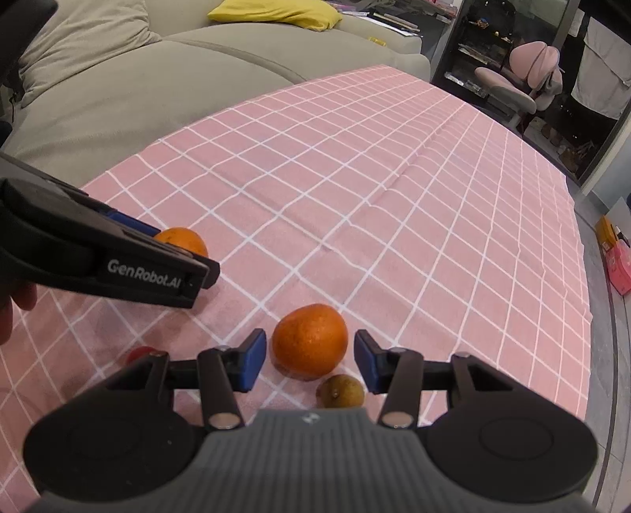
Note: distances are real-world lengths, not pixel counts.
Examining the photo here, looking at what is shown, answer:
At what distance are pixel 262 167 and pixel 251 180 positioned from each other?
0.025 metres

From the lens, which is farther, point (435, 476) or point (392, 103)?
point (392, 103)

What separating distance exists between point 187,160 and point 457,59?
267.7 centimetres

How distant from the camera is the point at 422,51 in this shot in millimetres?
1904

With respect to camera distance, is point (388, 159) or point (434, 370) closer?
point (434, 370)

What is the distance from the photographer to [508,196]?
1.230 ft

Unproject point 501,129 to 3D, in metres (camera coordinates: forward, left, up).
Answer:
(0.596, -0.495, 0.356)

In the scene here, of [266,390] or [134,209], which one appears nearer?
[266,390]

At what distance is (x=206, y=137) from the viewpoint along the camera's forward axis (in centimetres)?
31.5

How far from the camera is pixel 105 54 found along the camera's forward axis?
1.514 ft

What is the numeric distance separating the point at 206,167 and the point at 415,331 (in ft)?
0.831

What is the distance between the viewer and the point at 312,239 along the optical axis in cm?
24.8

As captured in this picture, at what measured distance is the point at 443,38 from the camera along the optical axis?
1740 mm

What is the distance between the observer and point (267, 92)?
0.452 metres

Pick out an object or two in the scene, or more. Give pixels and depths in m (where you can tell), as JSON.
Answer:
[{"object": "small red fruit", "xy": [140, 354]}, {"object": "small brown fruit", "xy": [339, 391], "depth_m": 0.157}]

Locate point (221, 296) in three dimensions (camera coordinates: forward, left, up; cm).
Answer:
(20.2, 6.5, -2.3)

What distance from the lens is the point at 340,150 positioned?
341 millimetres

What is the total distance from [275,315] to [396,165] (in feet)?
0.821
